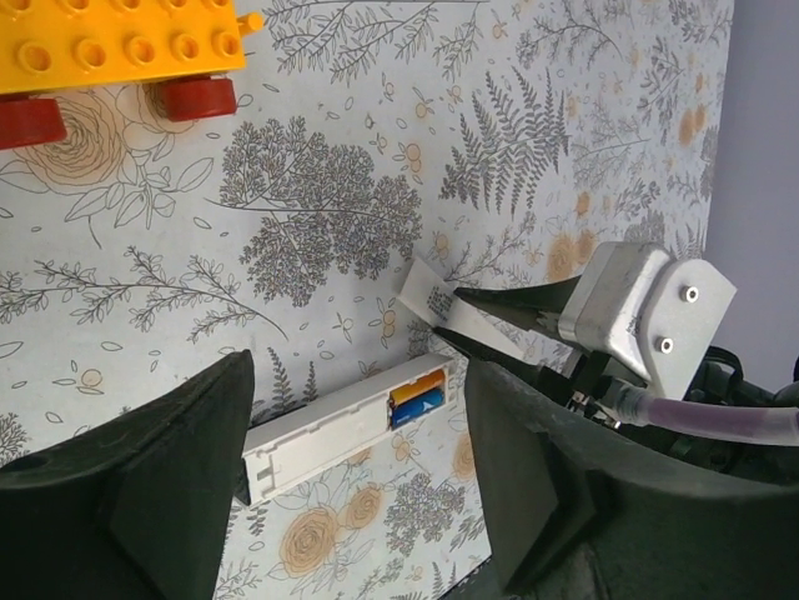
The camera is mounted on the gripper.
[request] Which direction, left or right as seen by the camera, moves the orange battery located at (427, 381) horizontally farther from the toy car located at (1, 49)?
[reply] right
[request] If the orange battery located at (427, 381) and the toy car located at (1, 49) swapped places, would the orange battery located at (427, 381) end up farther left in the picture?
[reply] yes
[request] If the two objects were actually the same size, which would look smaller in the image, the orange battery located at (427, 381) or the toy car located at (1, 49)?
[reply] the orange battery
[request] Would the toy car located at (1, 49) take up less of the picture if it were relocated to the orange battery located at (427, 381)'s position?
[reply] yes
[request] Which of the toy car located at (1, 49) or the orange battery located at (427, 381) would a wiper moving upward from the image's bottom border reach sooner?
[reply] the orange battery
